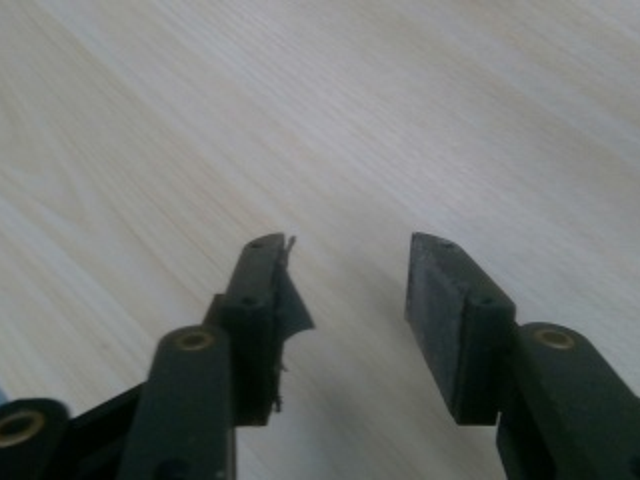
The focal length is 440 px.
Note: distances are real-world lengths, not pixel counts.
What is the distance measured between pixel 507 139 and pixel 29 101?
0.184 meters

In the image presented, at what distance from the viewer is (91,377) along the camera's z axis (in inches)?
6.00

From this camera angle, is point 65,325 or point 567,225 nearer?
point 567,225

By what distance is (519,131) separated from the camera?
140 millimetres

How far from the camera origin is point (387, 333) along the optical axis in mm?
138

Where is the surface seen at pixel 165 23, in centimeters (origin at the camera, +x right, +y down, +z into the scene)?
(-6.1, -8.5, 16.7)

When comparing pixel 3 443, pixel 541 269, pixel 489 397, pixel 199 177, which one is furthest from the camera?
pixel 199 177

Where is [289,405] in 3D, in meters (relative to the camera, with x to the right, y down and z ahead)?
(-0.010, 0.053, 0.140)

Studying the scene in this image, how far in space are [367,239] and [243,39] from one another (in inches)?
3.48

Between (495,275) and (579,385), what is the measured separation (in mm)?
78

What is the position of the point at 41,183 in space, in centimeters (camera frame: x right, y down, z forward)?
(-11.0, -2.3, 16.7)

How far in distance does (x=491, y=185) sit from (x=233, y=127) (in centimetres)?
9.1

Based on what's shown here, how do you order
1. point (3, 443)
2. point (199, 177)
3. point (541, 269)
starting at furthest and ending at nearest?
point (199, 177), point (541, 269), point (3, 443)

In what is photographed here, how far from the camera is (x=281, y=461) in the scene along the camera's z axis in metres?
0.138

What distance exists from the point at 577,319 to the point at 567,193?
38 mm

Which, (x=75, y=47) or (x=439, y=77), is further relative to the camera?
(x=75, y=47)

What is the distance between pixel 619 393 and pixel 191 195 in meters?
0.135

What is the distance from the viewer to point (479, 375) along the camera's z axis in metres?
0.074

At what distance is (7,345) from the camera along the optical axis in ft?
0.525

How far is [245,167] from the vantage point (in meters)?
0.154

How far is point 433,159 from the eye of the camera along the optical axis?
0.143 metres

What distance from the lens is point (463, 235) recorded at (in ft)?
0.454

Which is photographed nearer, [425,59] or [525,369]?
[525,369]
